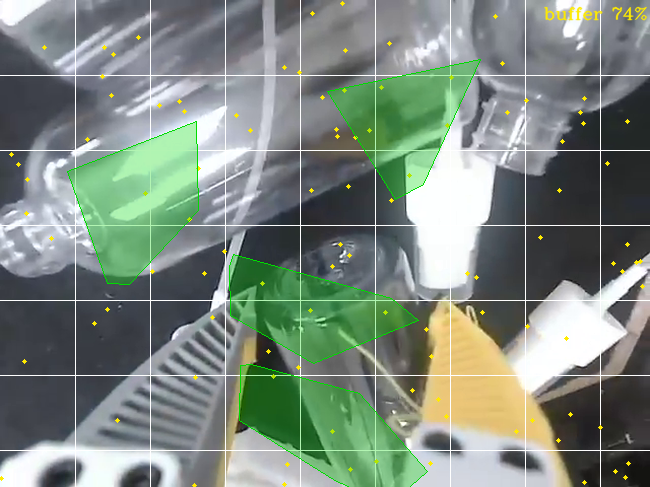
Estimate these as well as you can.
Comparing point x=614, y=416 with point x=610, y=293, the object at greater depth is point x=614, y=416.
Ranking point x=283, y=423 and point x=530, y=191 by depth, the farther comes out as point x=283, y=423.
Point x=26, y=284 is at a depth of 15 cm.
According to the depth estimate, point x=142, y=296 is 15 cm from the camera.
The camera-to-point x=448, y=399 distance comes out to 9 cm.
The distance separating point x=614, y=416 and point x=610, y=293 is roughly 8 cm.
